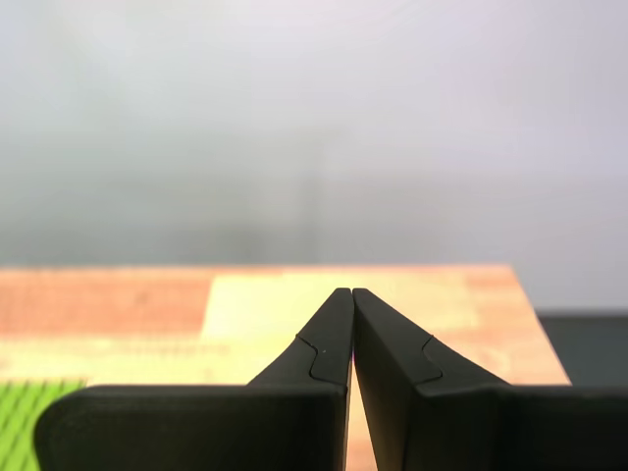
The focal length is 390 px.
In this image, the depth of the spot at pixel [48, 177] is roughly 982 millimetres.
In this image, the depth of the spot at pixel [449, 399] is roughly 48 millimetres.
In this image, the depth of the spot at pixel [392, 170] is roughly 994 millimetres.
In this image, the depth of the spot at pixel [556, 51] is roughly 798 millimetres.
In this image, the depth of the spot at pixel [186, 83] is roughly 834 millimetres.
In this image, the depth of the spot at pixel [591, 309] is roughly 1418 millimetres.
